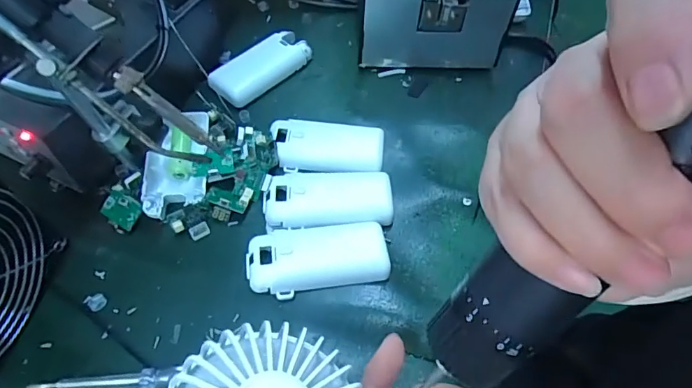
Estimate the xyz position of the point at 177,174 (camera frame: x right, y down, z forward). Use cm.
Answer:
(-12.7, -1.5, 35.7)

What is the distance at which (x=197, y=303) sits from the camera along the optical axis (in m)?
0.316

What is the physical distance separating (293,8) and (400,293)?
314 millimetres

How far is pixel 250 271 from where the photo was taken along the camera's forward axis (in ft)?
1.022

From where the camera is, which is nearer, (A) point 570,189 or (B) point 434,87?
(A) point 570,189

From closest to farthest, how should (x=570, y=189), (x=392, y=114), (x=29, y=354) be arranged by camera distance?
(x=570, y=189) → (x=29, y=354) → (x=392, y=114)

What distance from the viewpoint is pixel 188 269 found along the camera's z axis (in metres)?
0.328

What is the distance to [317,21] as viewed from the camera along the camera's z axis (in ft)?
1.549

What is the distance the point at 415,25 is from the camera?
39.3 centimetres

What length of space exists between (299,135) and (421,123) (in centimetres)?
10.7

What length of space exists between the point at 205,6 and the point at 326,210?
19.8 cm

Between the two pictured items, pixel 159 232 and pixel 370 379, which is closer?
pixel 370 379

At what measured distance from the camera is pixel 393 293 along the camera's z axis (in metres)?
0.315

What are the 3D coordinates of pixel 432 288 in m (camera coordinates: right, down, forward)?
(0.059, 0.065, 0.322)

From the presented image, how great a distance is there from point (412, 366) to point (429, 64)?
26.5 cm

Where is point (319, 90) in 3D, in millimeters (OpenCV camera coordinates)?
(-24, -93, 421)

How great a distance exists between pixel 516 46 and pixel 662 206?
1.240ft

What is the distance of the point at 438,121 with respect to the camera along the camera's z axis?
407mm

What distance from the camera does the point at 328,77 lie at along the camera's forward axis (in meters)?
0.432

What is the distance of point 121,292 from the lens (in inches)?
12.54

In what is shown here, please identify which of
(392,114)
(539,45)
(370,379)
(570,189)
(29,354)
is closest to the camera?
(570,189)

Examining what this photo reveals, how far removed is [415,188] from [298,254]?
0.109 meters

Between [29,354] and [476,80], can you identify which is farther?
[476,80]
